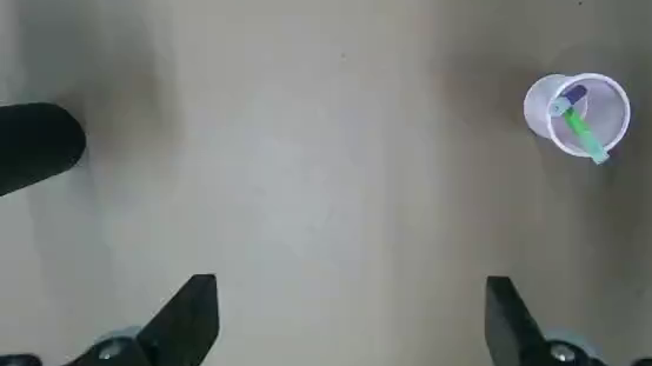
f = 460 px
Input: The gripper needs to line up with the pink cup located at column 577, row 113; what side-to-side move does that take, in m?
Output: Taken left-right from the claw, the pink cup located at column 577, row 113 is located 0.228m to the right.
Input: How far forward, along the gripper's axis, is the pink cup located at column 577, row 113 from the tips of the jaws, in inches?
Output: Measured along the approach axis, the fingertips are short of the pink cup located at column 577, row 113 by 14.7in.
